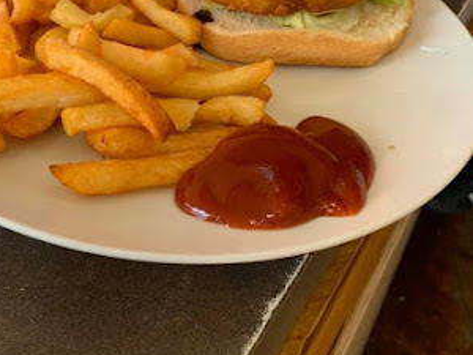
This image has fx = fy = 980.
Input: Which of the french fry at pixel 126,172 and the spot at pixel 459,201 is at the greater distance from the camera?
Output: The more distant is the spot at pixel 459,201.
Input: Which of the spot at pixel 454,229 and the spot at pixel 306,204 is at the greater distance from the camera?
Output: The more distant is the spot at pixel 454,229.
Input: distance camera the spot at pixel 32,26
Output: Approximately 46.0 cm.
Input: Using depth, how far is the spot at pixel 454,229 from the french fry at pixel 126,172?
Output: Approximately 31.8 cm.
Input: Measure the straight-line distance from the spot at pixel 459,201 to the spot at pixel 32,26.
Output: I get 24.0 cm.
